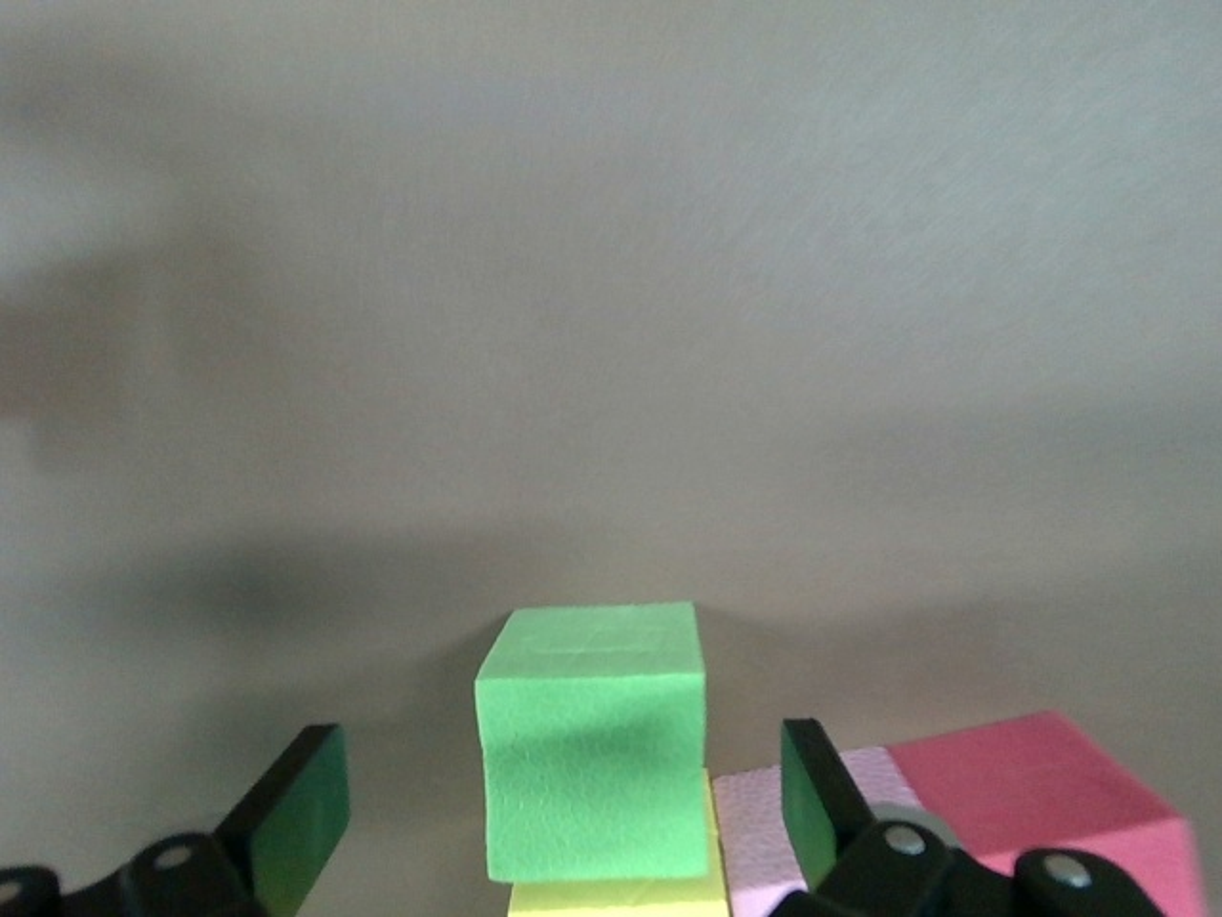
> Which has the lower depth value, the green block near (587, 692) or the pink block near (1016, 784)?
The green block, I think.
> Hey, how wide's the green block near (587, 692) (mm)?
roughly 57 mm
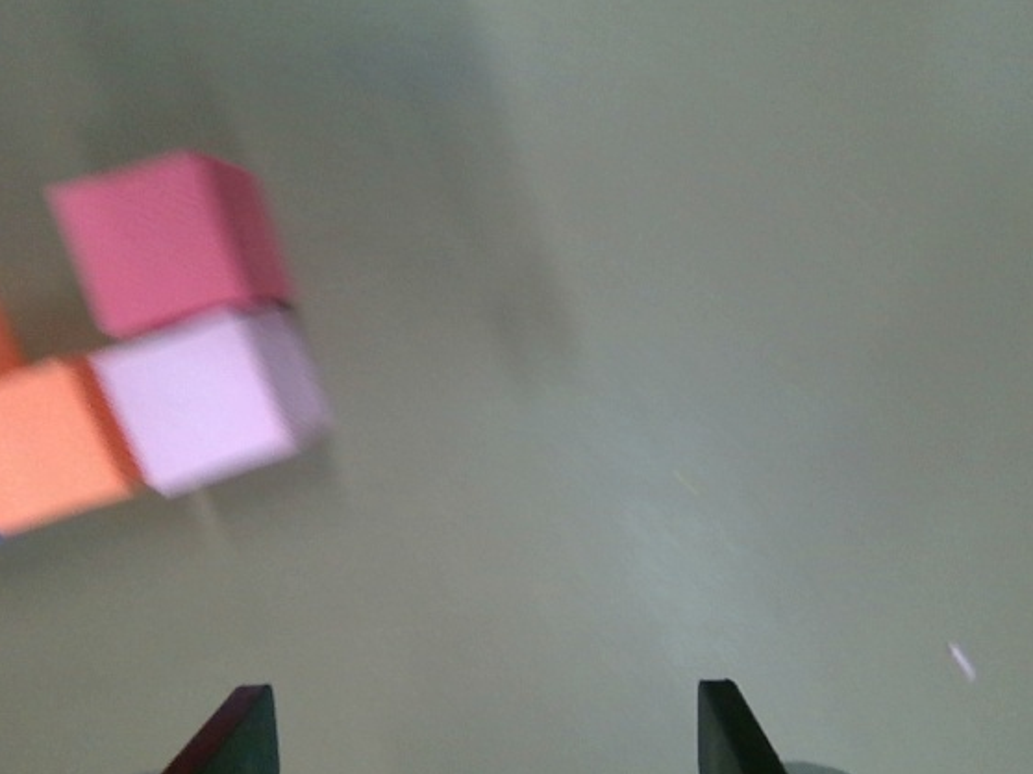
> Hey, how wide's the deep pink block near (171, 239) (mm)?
roughly 83 mm
